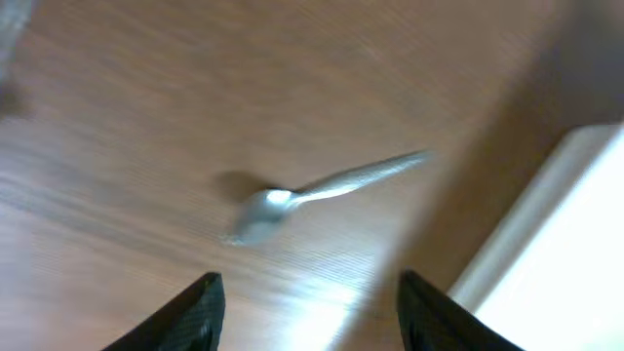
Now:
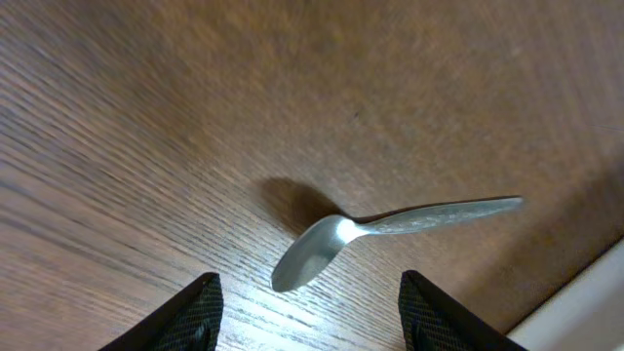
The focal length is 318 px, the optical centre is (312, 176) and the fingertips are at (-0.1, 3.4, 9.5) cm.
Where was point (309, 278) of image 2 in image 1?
[264, 236]
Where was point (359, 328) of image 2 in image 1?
[328, 277]
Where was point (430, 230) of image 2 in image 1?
[357, 189]
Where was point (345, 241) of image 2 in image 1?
[287, 208]
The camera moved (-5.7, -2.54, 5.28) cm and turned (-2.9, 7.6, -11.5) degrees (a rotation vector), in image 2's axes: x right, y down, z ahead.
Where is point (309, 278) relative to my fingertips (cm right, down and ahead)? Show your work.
Match in image 1: (264, 236)
Lens distortion: small
With the camera's turn undone = (264, 236) rotated by (2.9, -7.6, 11.5) degrees = (211, 206)
Parallax in x = 211 - 309 = -98 px
Pixels from centre = 211 - 312 = -101 px
Depth = (focal length × move right - pixels from centre × move ahead) / parallax = (318 × (-5.7) - (-101) × 5.28) / (-98) = (-1812.6 - (-533.28)) / (-98) = -1279.32 / (-98) = 13.1 cm
Right of the camera = (x - centre x) × depth / focal length = (309 - 312) × 13.1 / 318 = -0.1 cm
Down from the camera = (y - centre y) × depth / focal length = (278 - 176) × 13.1 / 318 = 4.2 cm
From the fingertips = (right, down, depth) - fingertips = (-0.1, 4.2, 13.1) - (-0.1, 3.4, 9.5) = (0.0, 0.8, 3.6) cm
Is that point where the fingertips would close? no
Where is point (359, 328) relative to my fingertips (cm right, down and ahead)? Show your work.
Match in image 1: (328, 277)
Lens distortion: small
With the camera's turn undone = (328, 277) rotated by (2.9, -7.6, 11.5) degrees = (267, 257)
Parallax in x = 267 - 359 = -92 px
Pixels from centre = 267 - 312 = -45 px
Depth = (focal length × move right - pixels from centre × move ahead) / parallax = (318 × (-5.7) - (-45) × 5.28) / (-92) = (-1812.6 - (-237.6)) / (-92) = -1575 / (-92) = 17.1 cm
Right of the camera = (x - centre x) × depth / focal length = (359 - 312) × 17.1 / 318 = 2.5 cm
Down from the camera = (y - centre y) × depth / focal length = (328 - 176) × 17.1 / 318 = 8.2 cm
From the fingertips = (right, down, depth) - fingertips = (2.5, 8.2, 17.1) - (-0.1, 3.4, 9.5) = (2.6, 4.8, 7.6) cm
Is that point where the fingertips would close? no
